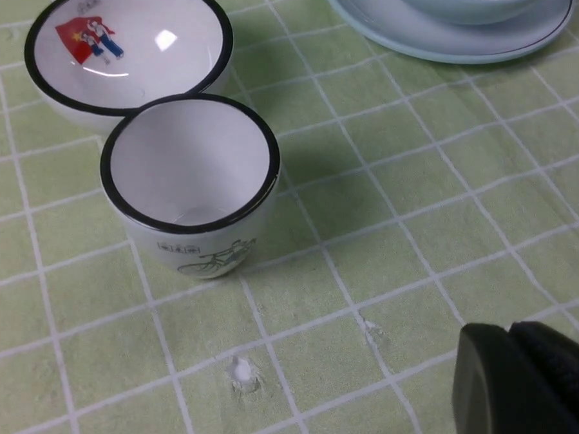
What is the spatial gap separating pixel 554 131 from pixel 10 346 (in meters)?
0.33

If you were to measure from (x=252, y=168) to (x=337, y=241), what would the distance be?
0.08 metres

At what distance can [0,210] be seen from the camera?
319 mm

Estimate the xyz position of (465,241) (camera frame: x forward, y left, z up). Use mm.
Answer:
(321, -96, -14)

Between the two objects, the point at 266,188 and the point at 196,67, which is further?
the point at 196,67

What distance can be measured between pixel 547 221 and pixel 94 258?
249mm

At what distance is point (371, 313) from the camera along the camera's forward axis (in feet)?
0.97

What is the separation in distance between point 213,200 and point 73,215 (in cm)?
8.3

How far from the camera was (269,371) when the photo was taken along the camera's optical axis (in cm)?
27.8

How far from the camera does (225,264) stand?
0.27 meters

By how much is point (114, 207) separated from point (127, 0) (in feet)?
0.56

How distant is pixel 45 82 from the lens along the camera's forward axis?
0.997 ft

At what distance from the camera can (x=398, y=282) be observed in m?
0.31

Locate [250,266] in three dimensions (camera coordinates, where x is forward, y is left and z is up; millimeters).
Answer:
(307, 20, -26)

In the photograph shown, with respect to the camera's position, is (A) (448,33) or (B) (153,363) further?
(A) (448,33)

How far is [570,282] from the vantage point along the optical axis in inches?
12.23

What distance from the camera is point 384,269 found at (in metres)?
0.31

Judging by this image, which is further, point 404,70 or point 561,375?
point 404,70

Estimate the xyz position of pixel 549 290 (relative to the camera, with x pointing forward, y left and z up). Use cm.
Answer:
(30.8, -13.6, -3.8)

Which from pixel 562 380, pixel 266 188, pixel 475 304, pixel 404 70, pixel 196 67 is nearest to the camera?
pixel 562 380

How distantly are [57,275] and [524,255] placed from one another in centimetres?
24.8

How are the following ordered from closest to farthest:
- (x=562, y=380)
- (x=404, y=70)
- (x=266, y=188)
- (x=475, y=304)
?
(x=562, y=380)
(x=266, y=188)
(x=475, y=304)
(x=404, y=70)

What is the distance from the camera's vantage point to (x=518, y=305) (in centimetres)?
30.2
